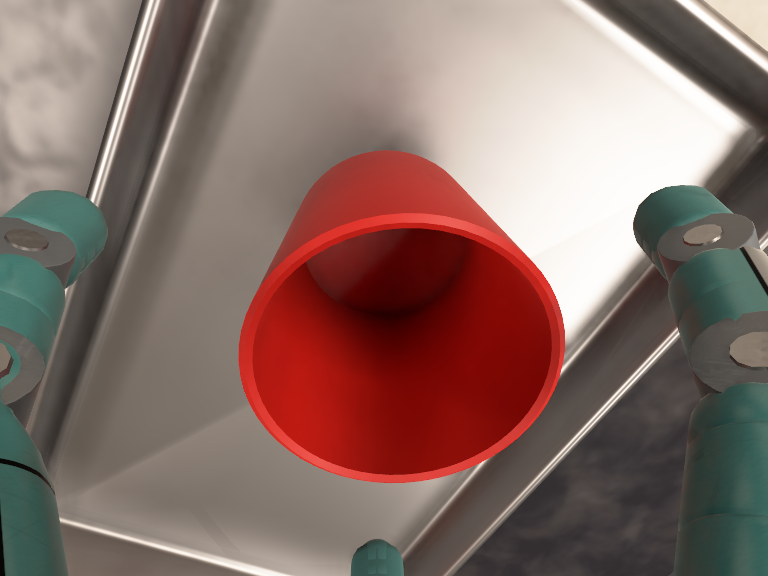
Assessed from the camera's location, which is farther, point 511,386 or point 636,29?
point 636,29

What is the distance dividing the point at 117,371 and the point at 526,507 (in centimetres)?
30.8

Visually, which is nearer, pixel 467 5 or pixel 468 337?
pixel 468 337

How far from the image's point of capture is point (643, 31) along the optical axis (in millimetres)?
214

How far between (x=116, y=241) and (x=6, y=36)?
0.098m

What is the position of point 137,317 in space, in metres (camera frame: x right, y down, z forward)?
(-0.139, 0.017, 0.271)

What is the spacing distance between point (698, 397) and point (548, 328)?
0.904 ft

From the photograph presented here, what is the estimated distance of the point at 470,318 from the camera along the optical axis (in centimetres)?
18.8

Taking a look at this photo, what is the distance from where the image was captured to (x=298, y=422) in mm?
144

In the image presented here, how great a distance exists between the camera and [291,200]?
24.5 centimetres

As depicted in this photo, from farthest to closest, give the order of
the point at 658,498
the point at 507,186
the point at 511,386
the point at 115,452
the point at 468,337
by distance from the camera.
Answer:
the point at 658,498 > the point at 115,452 > the point at 507,186 > the point at 468,337 > the point at 511,386

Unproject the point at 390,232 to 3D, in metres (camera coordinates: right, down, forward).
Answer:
(0.003, -0.024, 0.204)

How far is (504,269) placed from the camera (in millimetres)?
158

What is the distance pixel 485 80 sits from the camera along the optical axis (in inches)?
8.80

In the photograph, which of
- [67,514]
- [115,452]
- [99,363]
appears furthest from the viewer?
[67,514]

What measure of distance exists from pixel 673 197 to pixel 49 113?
26.2 centimetres

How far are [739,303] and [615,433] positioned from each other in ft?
1.003

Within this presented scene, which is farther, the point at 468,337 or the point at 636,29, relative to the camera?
the point at 636,29

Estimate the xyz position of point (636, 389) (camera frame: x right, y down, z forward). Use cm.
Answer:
(17.0, 6.9, 32.4)

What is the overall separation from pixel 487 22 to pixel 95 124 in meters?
0.190

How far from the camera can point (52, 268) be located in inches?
3.46

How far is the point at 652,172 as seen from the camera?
0.812 ft

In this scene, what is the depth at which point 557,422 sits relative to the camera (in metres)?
0.289
